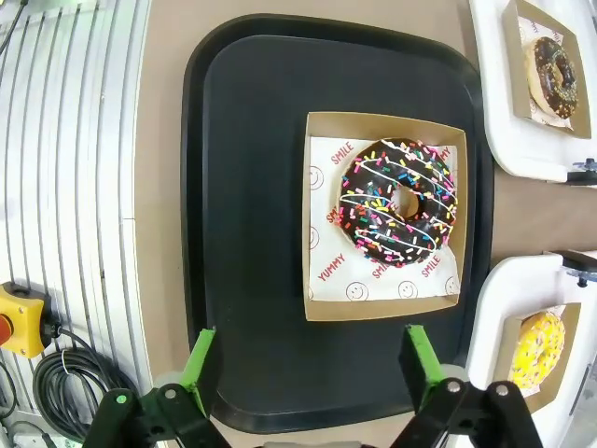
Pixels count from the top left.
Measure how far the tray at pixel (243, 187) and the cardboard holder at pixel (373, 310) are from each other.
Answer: Approximately 13.6 cm.
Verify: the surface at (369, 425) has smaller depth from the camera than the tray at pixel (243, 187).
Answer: No.
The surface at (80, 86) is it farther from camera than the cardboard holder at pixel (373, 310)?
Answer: Yes.
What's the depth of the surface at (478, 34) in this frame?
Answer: Approximately 24.8 cm.
